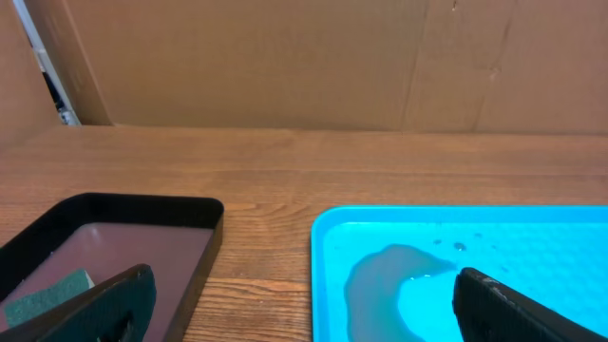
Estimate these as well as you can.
1. Find the depth of the point at <576, 233>.
35 centimetres.
2. What depth does the camera see the point at <569, 169> at?
48 centimetres.
3. Depth to the point at <141, 147>, please.
55 centimetres.
4. Estimate the distance from the camera to the point at <291, 47>.
54 centimetres.
